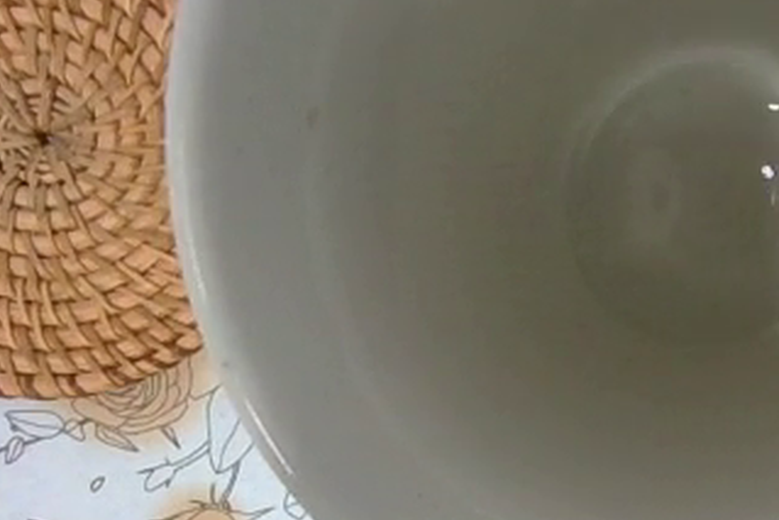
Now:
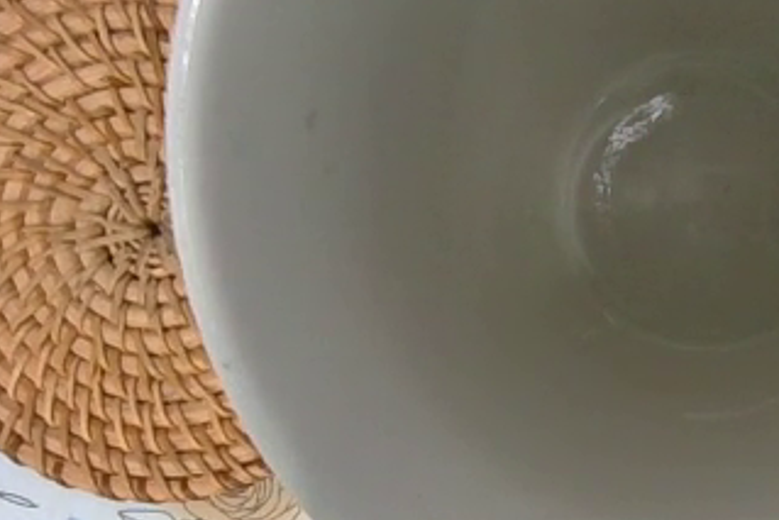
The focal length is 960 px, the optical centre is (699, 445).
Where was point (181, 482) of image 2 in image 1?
[69, 378]
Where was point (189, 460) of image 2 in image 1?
[77, 356]
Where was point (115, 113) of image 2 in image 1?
[6, 30]
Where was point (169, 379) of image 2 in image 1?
[58, 279]
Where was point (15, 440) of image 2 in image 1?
out of view
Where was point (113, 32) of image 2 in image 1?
out of view
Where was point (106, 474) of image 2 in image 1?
out of view
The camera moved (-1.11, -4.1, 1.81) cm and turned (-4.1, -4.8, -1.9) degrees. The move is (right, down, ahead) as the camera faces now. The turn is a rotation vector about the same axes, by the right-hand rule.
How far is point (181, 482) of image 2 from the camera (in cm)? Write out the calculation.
In image 1: (69, 378)
Lens distortion: too large to triangulate
Depth: about 19.3 cm
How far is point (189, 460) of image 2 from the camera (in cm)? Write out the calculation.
In image 1: (77, 356)
Lens distortion: too large to triangulate
Depth: about 19.2 cm
